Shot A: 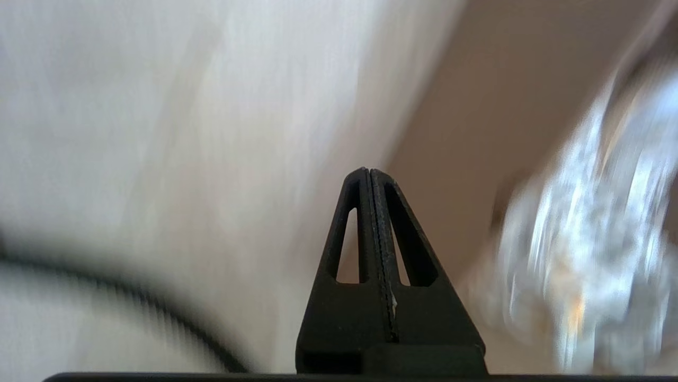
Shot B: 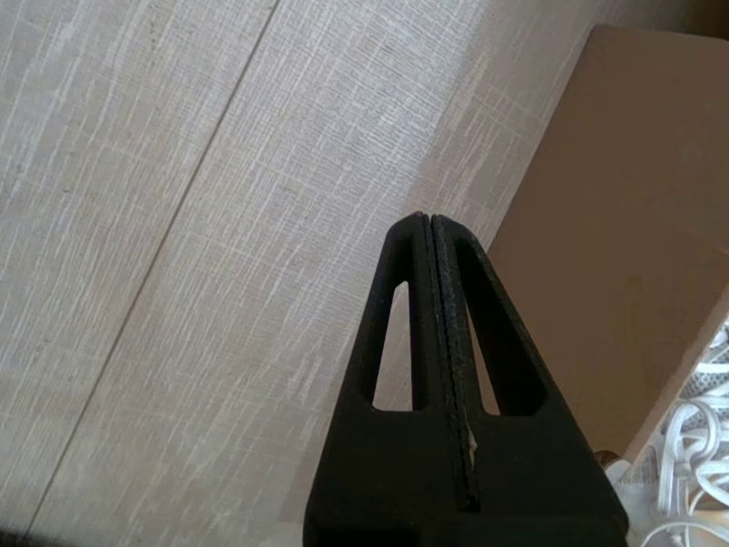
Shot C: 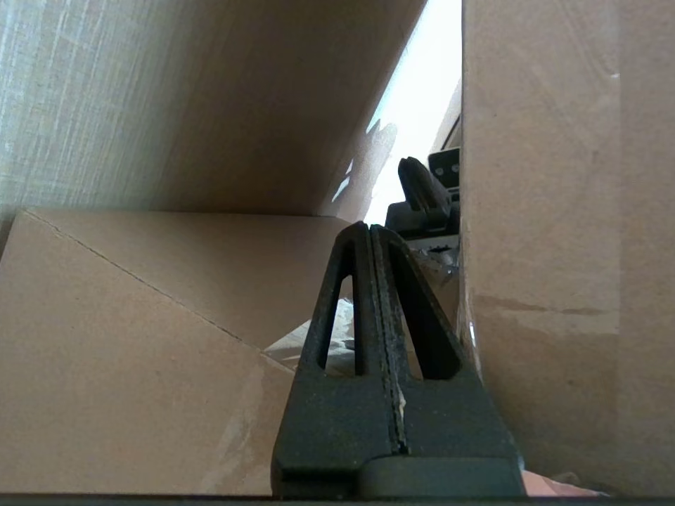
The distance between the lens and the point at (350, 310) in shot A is 2.9 inches.
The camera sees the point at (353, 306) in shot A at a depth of 2.9 inches.
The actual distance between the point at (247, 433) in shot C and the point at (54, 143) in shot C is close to 4.7 inches.
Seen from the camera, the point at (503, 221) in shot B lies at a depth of 11.4 inches.
